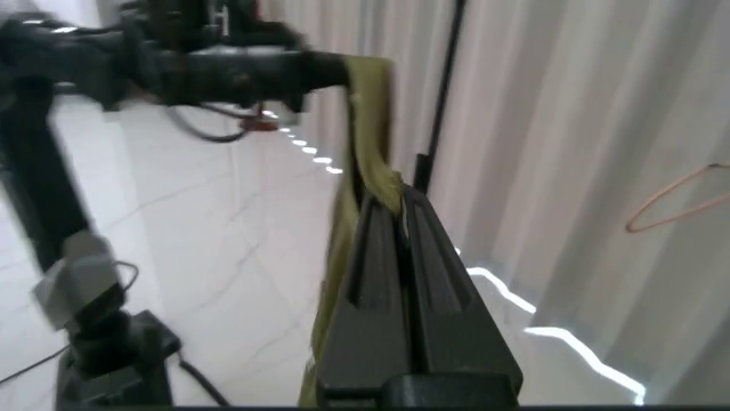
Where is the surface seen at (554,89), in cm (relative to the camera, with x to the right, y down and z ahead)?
(65.3, -39.3, 123.6)

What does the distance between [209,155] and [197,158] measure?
77mm

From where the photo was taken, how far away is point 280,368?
45.89 inches

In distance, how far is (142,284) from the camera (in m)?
1.426

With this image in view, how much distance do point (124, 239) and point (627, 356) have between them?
2038 mm

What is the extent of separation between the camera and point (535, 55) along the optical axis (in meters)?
1.266

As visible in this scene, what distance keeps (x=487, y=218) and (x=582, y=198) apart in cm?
41.7

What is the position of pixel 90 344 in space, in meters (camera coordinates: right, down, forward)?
(-0.414, 0.211, 0.554)

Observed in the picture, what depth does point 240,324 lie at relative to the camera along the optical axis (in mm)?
1300

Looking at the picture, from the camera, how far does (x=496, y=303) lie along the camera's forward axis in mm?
1495

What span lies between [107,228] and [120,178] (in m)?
0.610

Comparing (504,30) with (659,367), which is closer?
(659,367)

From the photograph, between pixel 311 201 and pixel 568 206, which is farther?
pixel 311 201

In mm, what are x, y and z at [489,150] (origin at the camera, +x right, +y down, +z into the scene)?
(506, -220, 1455)

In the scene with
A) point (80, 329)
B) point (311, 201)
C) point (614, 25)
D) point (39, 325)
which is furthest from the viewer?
point (311, 201)

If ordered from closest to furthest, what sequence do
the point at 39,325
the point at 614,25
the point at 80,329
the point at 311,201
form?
the point at 80,329 < the point at 614,25 < the point at 39,325 < the point at 311,201

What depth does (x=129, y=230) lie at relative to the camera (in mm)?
1740

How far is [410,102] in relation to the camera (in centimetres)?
180.7

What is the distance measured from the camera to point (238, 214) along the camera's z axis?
6.389 ft

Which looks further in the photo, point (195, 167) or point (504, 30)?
point (195, 167)

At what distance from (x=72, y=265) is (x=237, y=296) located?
0.976 meters

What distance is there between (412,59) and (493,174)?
68.6 centimetres

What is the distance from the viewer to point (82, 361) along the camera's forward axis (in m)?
0.566
